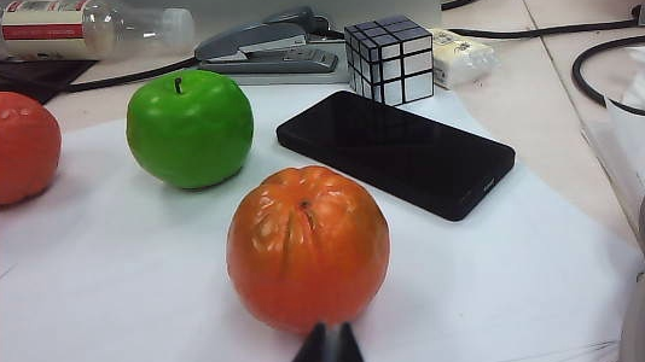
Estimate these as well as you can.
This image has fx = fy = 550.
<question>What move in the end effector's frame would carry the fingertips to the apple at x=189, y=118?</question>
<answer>Left: 116 mm, down: 98 mm, forward: 226 mm</answer>
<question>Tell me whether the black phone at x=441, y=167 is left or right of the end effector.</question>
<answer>Right</answer>
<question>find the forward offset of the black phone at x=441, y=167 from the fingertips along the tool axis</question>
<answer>About 231 mm</answer>
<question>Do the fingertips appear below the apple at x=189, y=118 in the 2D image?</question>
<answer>Yes</answer>
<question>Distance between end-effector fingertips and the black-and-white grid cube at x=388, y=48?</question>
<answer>About 353 mm</answer>
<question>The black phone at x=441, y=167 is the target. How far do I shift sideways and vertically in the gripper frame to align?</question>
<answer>Right: 43 mm, down: 137 mm</answer>
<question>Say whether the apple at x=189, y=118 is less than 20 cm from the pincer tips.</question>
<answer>No</answer>
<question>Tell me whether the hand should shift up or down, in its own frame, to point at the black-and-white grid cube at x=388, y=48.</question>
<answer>Down</answer>
